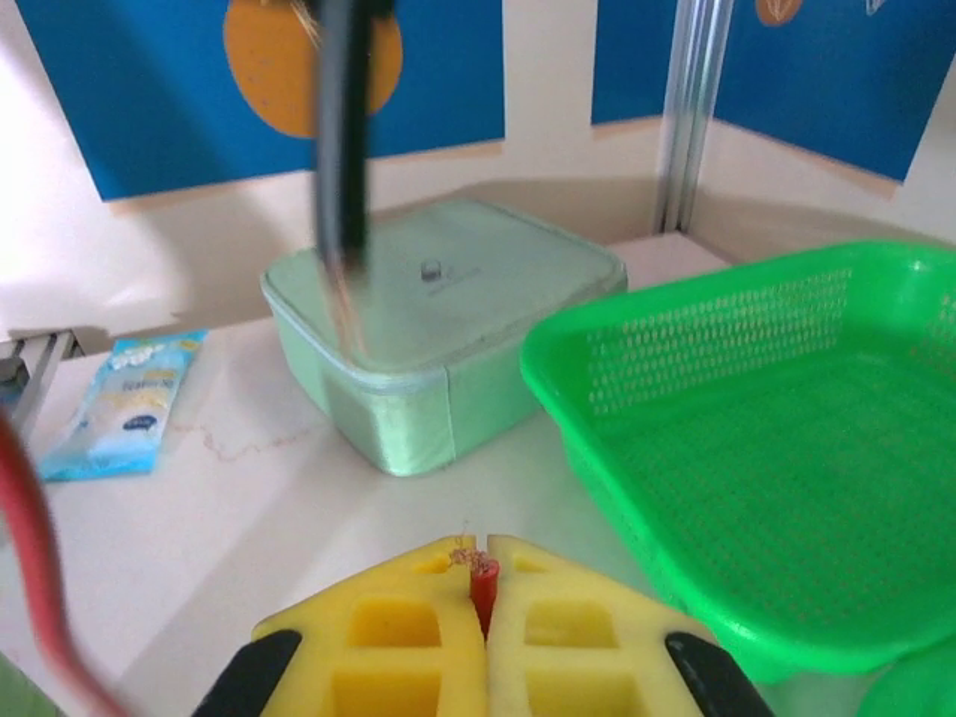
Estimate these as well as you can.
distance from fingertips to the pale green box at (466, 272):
40.7 cm
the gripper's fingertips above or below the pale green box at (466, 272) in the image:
below
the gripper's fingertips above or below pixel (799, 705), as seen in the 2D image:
above
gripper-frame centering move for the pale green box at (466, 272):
1.2 cm left, then 8.3 cm down
